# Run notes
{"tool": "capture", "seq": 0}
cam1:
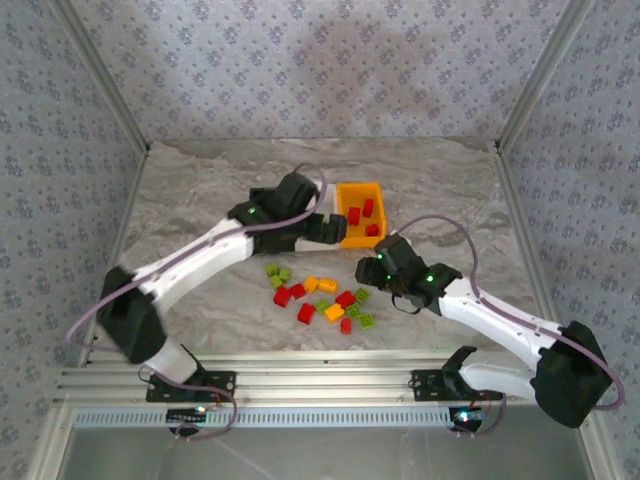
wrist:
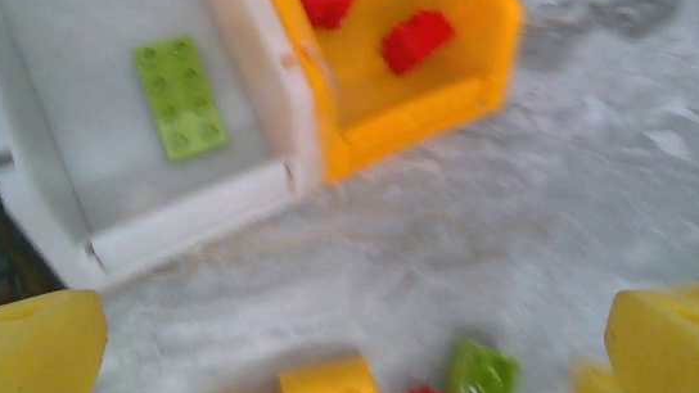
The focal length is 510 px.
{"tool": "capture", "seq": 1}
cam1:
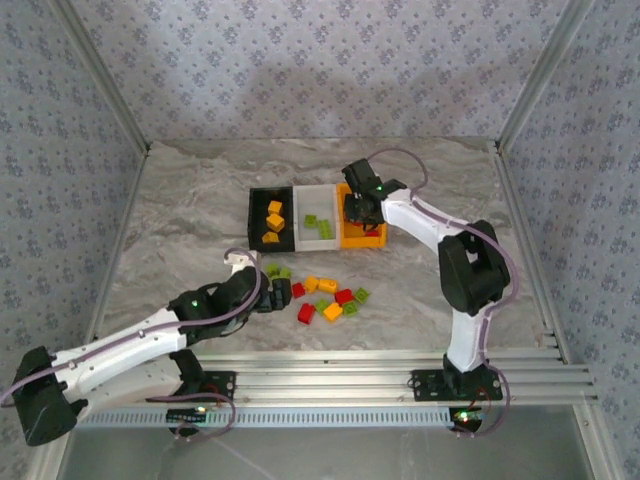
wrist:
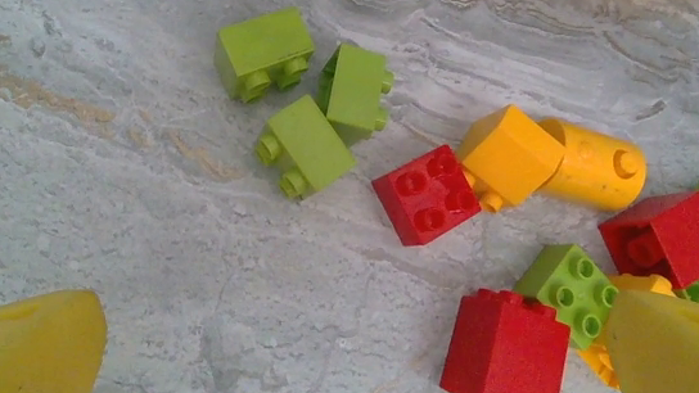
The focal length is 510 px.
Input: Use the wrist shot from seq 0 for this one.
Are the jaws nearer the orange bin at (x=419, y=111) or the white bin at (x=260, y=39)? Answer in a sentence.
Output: Of the orange bin at (x=419, y=111) and the white bin at (x=260, y=39), the one with less distance to the fingertips is the white bin.
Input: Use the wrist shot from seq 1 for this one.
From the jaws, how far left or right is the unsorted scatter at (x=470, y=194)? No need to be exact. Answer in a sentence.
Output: Compared with the fingertips, the unsorted scatter at (x=470, y=194) sits off to the side by 0.05 meters right.
